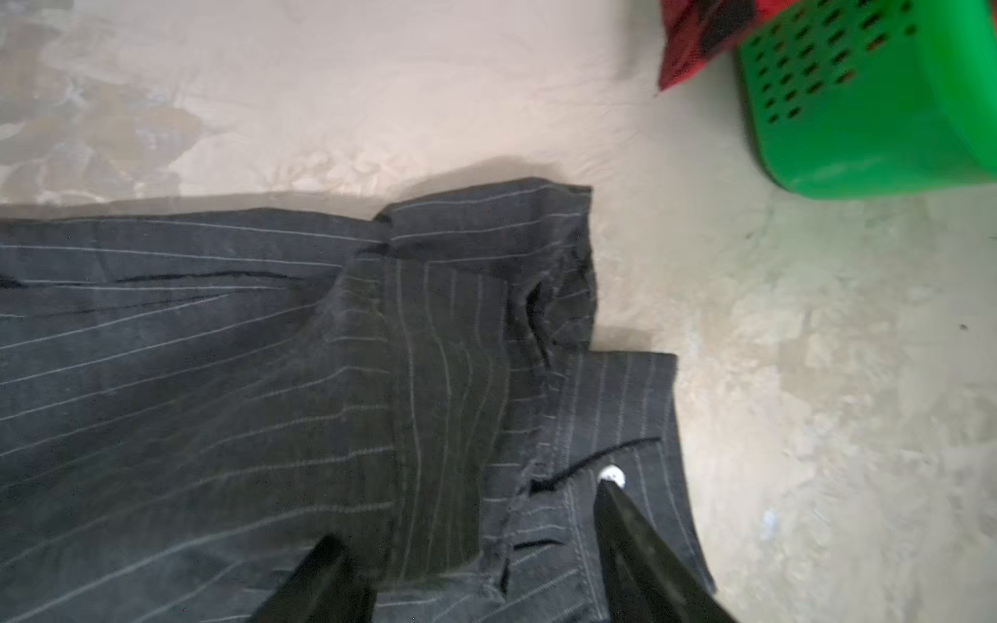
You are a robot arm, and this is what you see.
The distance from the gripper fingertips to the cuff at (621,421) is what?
approx 8.7 cm
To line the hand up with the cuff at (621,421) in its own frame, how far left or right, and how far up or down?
6.0 cm to the right; 2.6 cm down
